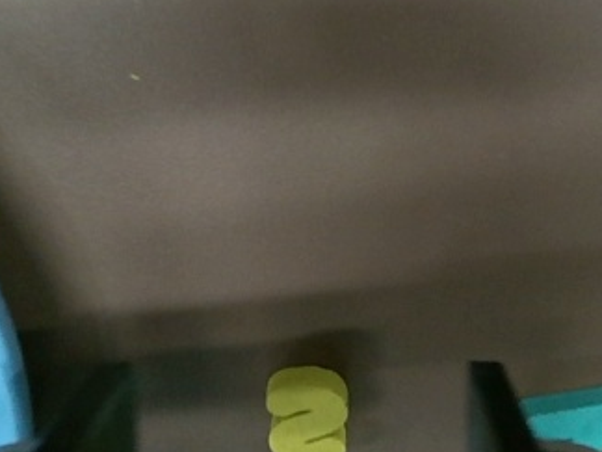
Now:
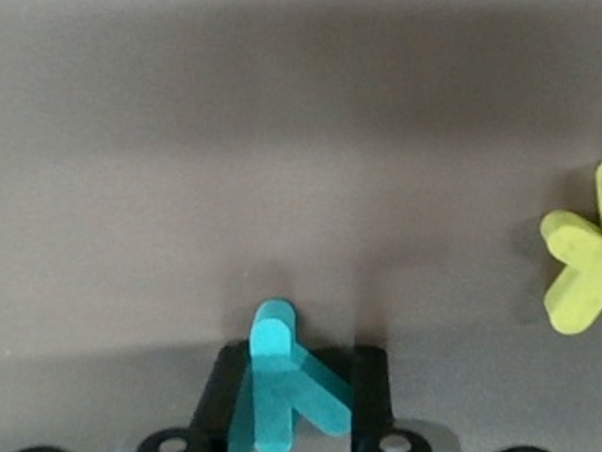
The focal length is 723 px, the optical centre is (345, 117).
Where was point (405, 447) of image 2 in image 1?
on the gripper
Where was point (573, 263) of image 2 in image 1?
out of view
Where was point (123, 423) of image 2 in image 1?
out of view
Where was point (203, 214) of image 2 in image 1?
out of view
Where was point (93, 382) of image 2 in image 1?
out of view
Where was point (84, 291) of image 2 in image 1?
out of view
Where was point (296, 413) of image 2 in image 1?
out of view
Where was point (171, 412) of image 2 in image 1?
out of view
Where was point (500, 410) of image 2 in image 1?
out of view
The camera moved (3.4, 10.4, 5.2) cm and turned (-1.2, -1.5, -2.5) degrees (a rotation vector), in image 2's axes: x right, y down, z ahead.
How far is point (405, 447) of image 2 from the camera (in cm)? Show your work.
Same point in image 1: it moves with the camera, so can't triangulate
Depth by eye ~ 11.6 cm
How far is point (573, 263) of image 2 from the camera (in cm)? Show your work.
Same point in image 1: out of view, so can't triangulate
Depth by eye ~ 14.0 cm
